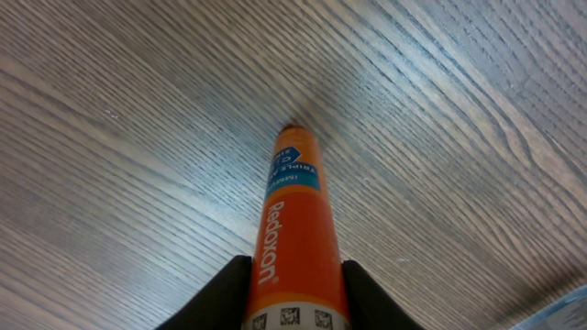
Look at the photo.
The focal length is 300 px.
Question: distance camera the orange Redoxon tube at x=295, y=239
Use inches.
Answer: 3.4 inches.

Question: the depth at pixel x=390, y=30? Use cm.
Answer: About 15.0 centimeters.

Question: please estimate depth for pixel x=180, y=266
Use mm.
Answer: Maybe 227 millimeters.

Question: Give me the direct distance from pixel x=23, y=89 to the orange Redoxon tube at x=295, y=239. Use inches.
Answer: approx 7.8 inches

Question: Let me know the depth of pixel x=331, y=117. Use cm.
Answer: The depth is 17.1 centimeters.

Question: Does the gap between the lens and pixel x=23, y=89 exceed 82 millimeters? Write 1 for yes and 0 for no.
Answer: 1

